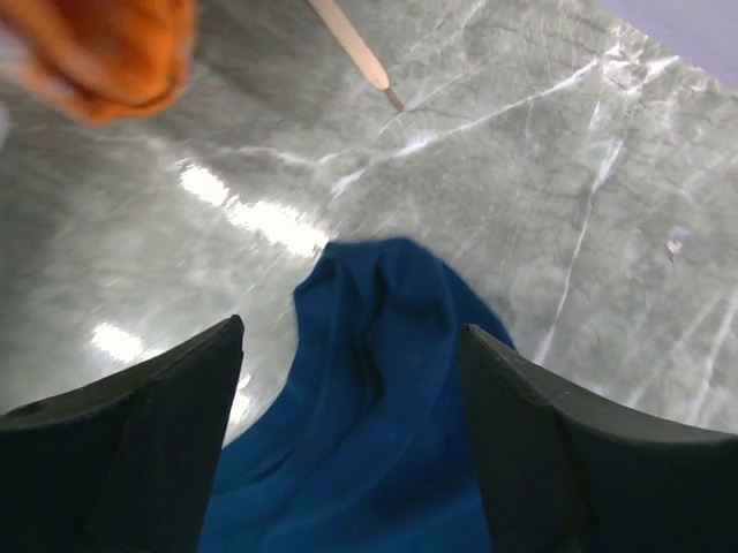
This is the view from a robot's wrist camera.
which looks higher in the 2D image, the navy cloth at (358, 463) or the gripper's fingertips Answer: The gripper's fingertips.
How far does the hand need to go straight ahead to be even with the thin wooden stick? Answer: About 17.2 cm.
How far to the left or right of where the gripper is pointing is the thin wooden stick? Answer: Left by 1.2 cm.
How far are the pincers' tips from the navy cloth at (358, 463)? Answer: About 10.3 cm.
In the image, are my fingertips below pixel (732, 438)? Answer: No.
